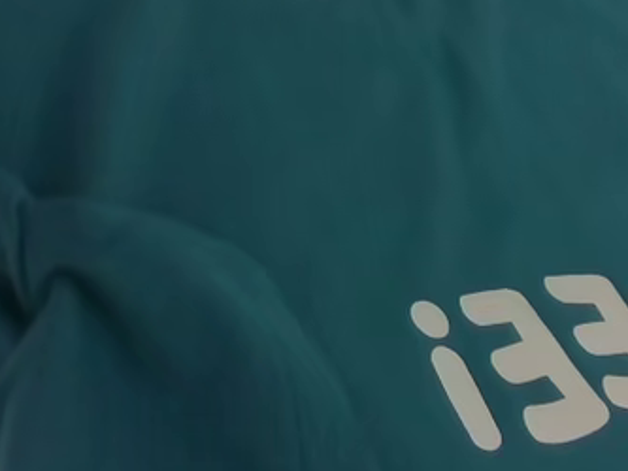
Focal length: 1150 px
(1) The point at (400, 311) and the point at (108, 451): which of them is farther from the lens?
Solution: the point at (400, 311)
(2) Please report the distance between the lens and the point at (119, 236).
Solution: ~30 cm
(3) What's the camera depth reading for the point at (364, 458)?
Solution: ~30 cm
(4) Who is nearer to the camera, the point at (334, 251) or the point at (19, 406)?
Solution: the point at (19, 406)
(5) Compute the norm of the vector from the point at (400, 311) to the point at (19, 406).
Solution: ~12 cm
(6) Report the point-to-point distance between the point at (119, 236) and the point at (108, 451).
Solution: ~6 cm
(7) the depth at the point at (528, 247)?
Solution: ~39 cm
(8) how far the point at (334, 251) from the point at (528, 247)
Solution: ~8 cm
